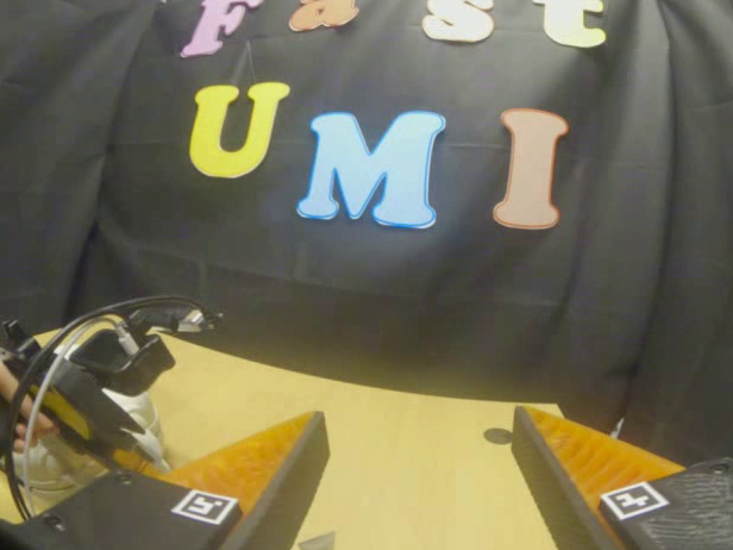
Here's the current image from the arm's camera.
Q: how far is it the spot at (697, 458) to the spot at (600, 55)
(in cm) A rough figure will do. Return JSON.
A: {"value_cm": 108}
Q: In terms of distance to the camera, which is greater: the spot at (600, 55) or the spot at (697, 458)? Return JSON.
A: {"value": "spot at (600, 55)"}
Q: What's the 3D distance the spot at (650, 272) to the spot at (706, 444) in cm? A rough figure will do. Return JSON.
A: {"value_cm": 46}
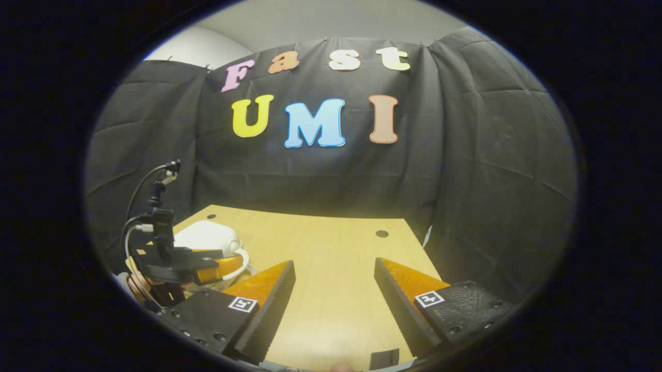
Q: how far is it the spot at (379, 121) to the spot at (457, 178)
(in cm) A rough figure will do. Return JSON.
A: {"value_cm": 51}
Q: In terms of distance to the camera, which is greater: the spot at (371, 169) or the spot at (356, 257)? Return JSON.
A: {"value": "spot at (371, 169)"}
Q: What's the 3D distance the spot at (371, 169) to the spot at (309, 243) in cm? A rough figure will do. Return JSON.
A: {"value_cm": 51}
